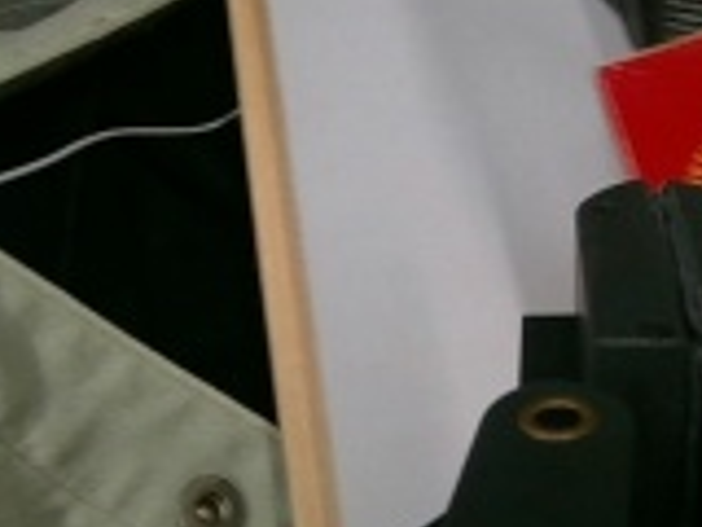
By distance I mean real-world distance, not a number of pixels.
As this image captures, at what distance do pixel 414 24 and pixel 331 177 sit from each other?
4.6 cm

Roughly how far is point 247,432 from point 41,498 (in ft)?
0.16

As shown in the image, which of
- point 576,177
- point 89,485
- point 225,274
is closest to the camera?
point 576,177

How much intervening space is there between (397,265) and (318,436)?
1.57 inches

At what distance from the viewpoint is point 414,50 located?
0.777 ft

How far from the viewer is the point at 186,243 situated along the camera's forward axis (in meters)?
0.30

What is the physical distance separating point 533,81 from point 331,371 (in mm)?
81

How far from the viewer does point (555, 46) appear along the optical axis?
225 mm

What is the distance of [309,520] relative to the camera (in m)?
0.20

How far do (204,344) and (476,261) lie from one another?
10.2 centimetres

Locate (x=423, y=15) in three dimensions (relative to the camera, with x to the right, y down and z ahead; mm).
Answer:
(18, -63, 240)

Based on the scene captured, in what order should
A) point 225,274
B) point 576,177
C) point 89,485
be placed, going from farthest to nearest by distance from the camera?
point 225,274
point 89,485
point 576,177

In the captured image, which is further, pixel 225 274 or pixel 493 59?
pixel 225 274

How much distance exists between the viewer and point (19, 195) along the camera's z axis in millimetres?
289

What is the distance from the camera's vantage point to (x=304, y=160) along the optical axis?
0.23 meters

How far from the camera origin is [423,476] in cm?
19.7

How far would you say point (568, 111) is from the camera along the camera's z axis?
0.22 m

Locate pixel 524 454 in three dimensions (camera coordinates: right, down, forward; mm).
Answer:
(12, 13, 66)

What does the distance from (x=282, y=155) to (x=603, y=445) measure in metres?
0.18

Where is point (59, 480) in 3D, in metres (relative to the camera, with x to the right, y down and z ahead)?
(-0.067, 0.051, 0.255)

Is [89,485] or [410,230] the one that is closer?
[410,230]

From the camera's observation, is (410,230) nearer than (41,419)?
Yes

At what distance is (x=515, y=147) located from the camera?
0.716 ft
